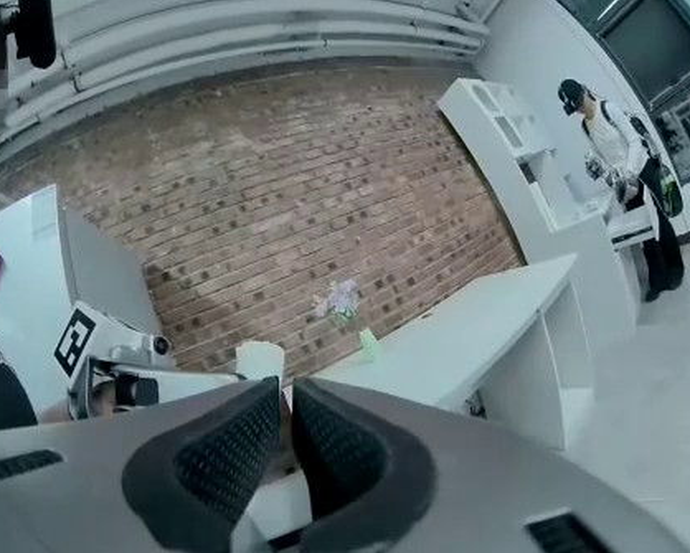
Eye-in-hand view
Input: Would you say point 458,266 sits under 80 cm away from the camera?
Output: no
Input: What's the extra depth of point 466,401 beyond point 202,255 in centimeters? No need to be exact.
Output: about 25 cm
Input: Along the viewing direction, how far away is point 413,368 in centimeters? No need to be exact.
Output: about 81 cm
